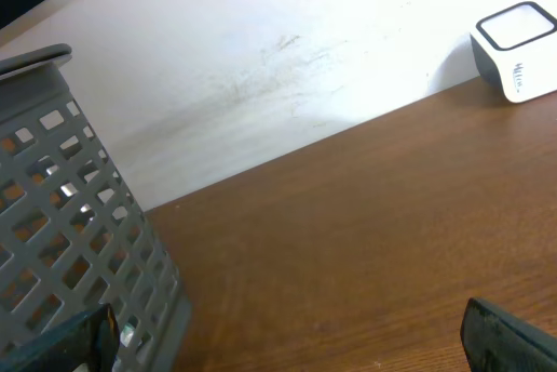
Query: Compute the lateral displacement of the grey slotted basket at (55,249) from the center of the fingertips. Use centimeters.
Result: From here, 18.8cm to the left.
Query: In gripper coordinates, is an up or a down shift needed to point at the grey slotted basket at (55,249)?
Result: It's down in the gripper's frame.
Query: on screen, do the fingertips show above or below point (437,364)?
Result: The fingertips appear above point (437,364) in the photo.
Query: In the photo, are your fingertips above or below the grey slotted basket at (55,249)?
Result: The fingertips appear below the grey slotted basket at (55,249) in the photo.
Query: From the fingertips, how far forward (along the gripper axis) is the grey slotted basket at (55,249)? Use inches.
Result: Close to 6.2in.
